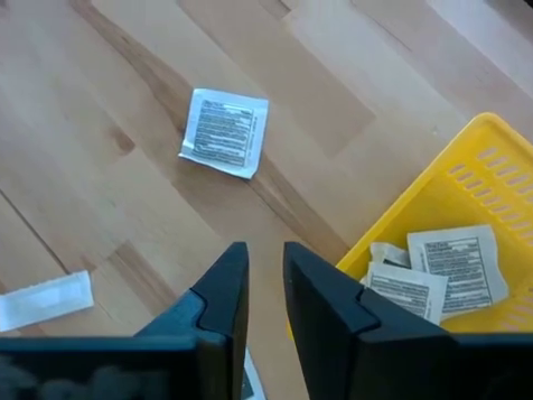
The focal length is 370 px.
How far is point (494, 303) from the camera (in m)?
0.212
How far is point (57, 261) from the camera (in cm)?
23.1
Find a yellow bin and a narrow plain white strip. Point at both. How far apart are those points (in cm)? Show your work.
Yellow bin: at (491, 183), depth ≈ 21.1 cm
Narrow plain white strip: at (57, 297), depth ≈ 22.8 cm
Offset in the image plane ≈ 27.0 cm
Depth offset = 22.8 − 21.1 = 1.7 cm
Distance = √(offset in the image plane² + depth offset²) = √(27.0² + 1.7²) = 27.1 cm
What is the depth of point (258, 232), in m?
0.233
